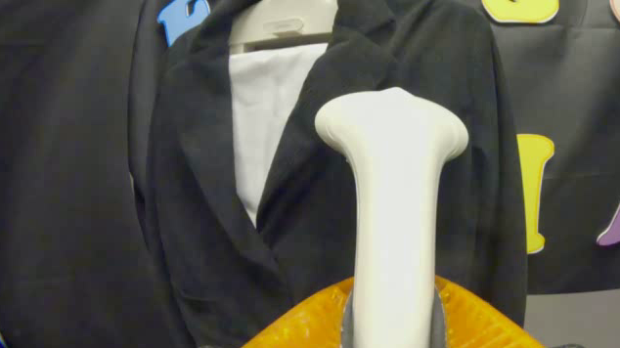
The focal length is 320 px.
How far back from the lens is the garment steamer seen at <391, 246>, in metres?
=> 0.114 m.
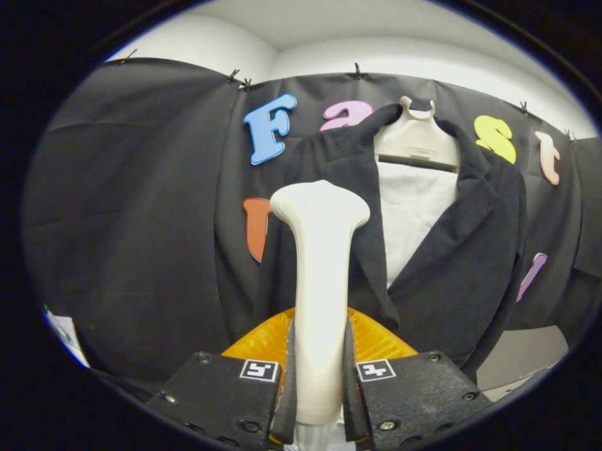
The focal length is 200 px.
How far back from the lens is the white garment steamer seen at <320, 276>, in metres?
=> 0.120 m.
